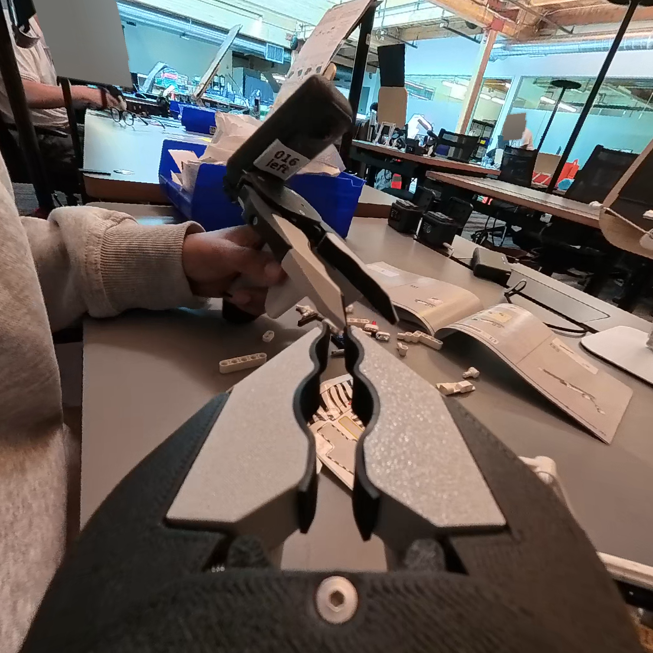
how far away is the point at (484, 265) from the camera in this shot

Around 598 mm.

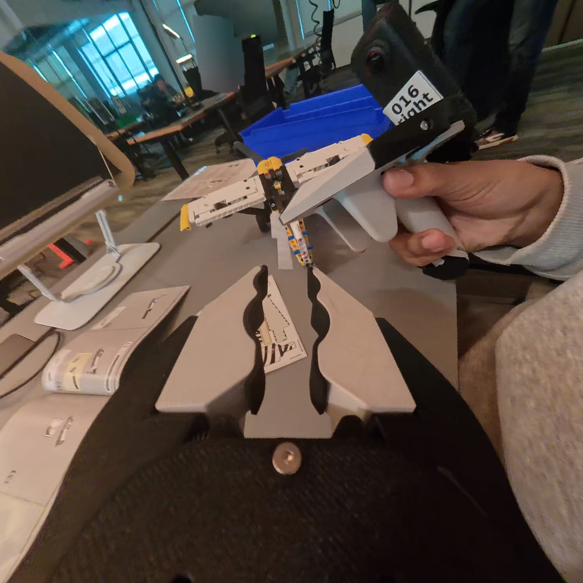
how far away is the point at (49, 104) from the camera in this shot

Around 369 mm.

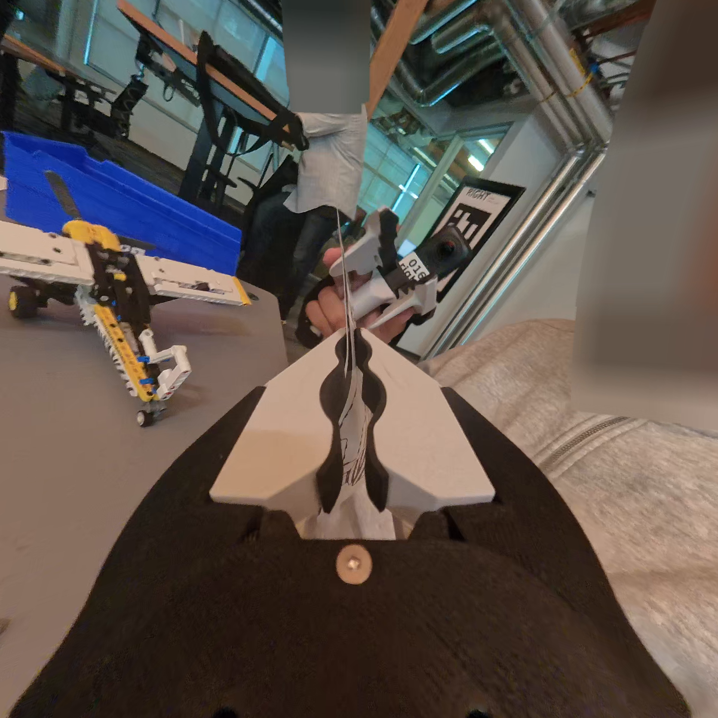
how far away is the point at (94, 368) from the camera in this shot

Around 289 mm.

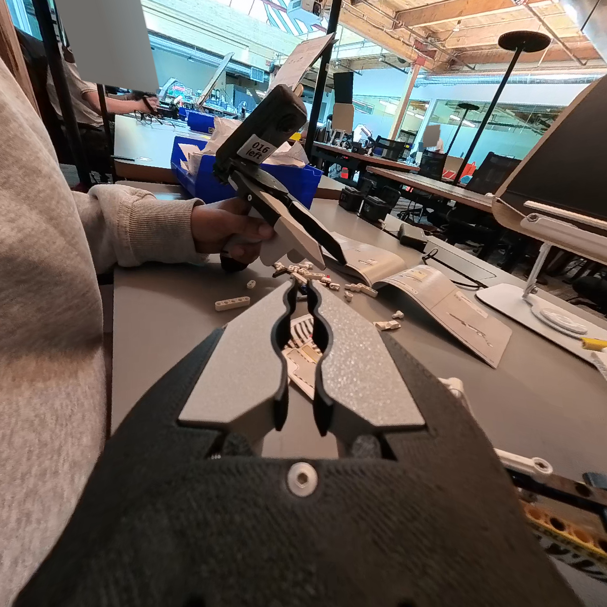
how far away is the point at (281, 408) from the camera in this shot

Around 74 mm.

